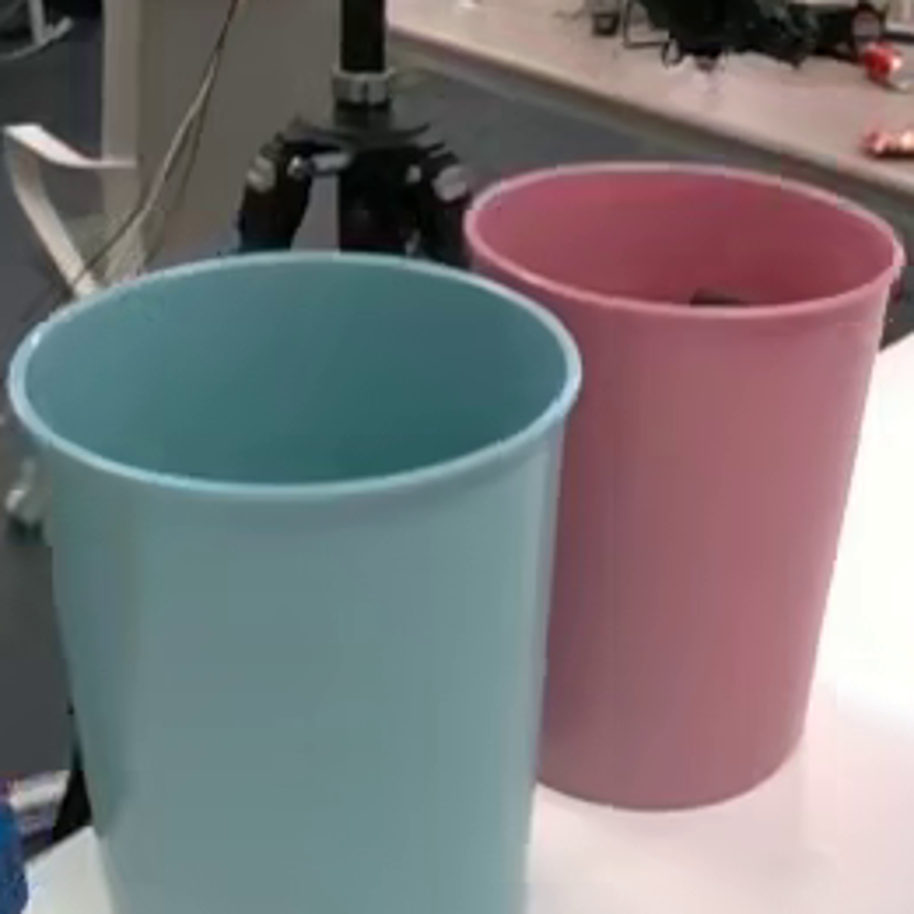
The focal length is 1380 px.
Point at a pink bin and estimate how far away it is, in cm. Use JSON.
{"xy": [695, 506], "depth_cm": 48.6}
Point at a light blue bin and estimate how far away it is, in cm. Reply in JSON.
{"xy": [313, 646], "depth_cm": 36.0}
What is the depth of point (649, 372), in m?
0.461
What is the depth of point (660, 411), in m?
0.467
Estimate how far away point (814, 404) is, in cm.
48.1
